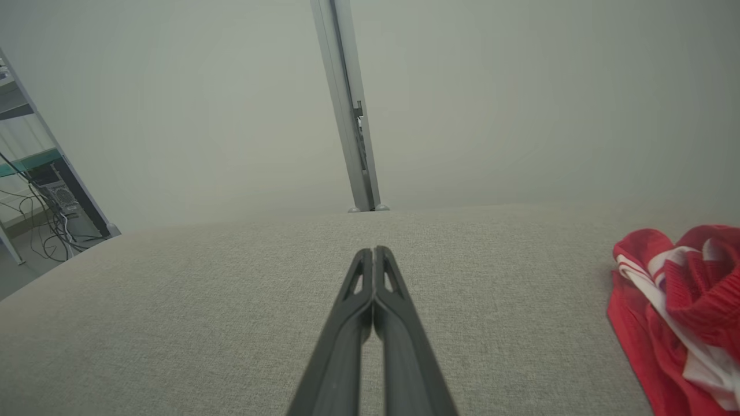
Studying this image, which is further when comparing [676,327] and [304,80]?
[304,80]

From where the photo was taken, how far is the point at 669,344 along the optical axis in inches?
6.46

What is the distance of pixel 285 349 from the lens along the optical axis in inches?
9.18

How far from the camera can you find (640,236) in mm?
225

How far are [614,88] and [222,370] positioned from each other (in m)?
0.71

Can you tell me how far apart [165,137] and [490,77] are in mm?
810

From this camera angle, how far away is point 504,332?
0.21 metres

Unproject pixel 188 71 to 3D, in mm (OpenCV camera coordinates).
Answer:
(-422, -317, 656)

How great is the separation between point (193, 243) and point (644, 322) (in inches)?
21.51

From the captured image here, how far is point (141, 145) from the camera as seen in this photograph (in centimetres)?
77.6

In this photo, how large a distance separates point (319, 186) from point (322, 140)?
0.12m

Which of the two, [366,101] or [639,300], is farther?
[366,101]

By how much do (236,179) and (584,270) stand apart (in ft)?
2.55

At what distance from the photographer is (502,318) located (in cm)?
22.1

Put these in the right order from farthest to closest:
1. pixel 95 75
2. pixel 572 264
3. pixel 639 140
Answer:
1. pixel 95 75
2. pixel 639 140
3. pixel 572 264

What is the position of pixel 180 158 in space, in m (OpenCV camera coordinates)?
(-0.519, -0.133, 0.777)

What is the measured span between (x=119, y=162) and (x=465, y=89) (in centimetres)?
96.2

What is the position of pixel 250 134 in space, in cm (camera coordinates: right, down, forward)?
(-29.3, -18.0, 70.7)

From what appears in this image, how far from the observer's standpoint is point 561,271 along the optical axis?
0.25 metres

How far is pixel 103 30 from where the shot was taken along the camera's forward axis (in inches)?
24.96

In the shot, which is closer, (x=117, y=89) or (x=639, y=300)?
(x=639, y=300)

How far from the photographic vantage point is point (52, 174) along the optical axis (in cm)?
104.2

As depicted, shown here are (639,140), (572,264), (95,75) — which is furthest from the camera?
(95,75)
